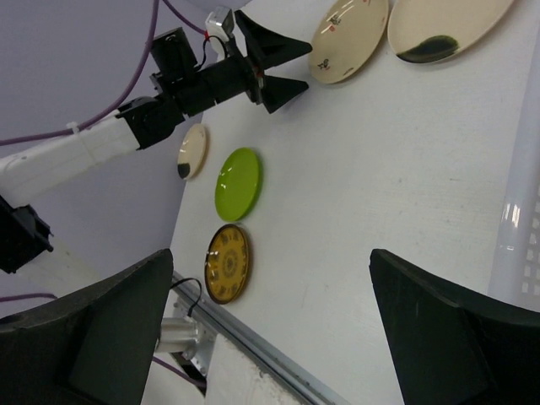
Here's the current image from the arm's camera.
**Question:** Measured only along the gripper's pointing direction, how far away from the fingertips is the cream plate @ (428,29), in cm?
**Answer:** 34.0

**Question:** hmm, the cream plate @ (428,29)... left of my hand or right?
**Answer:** right

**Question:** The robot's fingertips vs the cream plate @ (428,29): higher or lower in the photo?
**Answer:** lower

